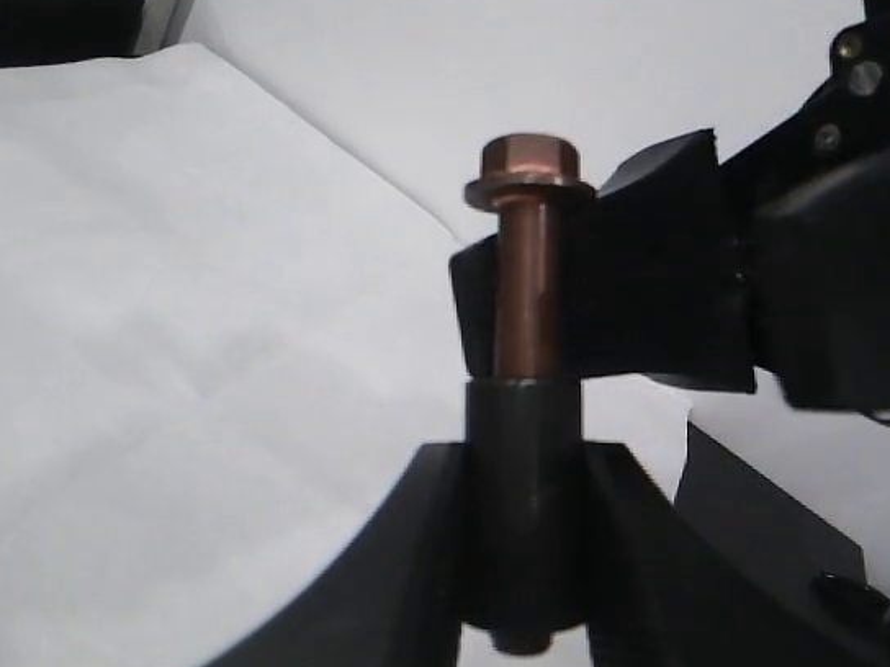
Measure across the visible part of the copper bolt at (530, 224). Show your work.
Real size ≈ 3.5 cm
Edge pixels: (530, 134), (530, 378)
Size in the image = 378 - 134 = 244 px
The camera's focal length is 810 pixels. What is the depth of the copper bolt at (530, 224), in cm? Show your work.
Depth = focal length * real size / size in the image = 810 * 3.5 / 244 = 11.6 cm
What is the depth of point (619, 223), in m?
0.166
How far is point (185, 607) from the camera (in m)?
0.351
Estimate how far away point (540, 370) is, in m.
0.113
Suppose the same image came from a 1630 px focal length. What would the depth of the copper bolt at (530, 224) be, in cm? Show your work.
Depth = focal length * real size / size in the image = 1630 * 3.5 / 244 = 23.4 cm
